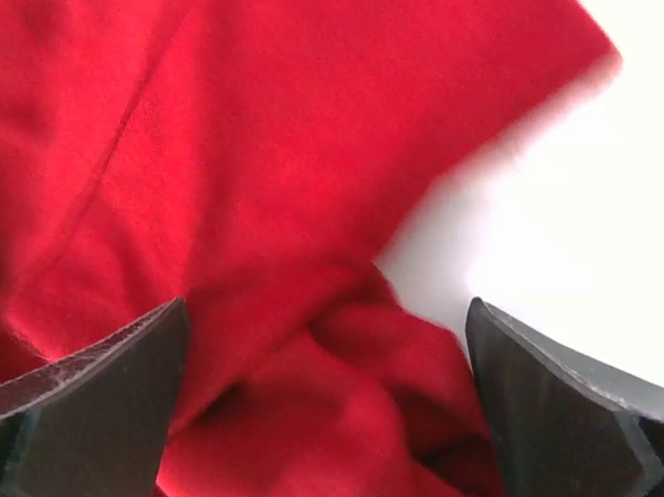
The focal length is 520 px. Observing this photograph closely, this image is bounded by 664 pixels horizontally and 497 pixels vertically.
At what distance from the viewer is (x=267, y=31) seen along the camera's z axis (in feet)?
0.457

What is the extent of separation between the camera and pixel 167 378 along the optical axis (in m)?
0.132

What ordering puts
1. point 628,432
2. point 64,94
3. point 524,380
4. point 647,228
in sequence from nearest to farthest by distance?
point 628,432, point 524,380, point 647,228, point 64,94

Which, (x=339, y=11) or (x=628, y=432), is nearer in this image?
(x=628, y=432)

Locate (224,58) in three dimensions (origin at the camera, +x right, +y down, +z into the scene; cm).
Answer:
(-3.0, -5.3, 14.3)

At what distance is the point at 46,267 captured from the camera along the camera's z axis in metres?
0.171

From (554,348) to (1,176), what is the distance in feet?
0.583

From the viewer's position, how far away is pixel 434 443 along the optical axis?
14.1cm

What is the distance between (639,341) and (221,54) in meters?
0.139

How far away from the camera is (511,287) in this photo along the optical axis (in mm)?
148

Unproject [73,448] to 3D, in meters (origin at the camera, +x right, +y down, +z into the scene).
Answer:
(-0.043, 0.033, 0.085)

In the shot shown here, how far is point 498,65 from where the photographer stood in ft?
0.419

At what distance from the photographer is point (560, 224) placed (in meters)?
0.137

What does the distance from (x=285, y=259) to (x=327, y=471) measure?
57 mm

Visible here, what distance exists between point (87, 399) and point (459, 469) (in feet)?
0.319

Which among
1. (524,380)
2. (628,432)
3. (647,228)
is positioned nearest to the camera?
(628,432)

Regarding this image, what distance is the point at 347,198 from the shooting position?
5.70 inches

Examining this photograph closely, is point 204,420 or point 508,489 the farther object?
point 204,420

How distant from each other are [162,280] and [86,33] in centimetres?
7.8

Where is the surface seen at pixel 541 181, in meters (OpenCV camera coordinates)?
(0.055, -0.018, 0.136)

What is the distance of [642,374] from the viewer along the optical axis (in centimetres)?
14.1

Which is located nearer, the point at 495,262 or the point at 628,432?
the point at 628,432

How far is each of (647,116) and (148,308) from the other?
147 millimetres
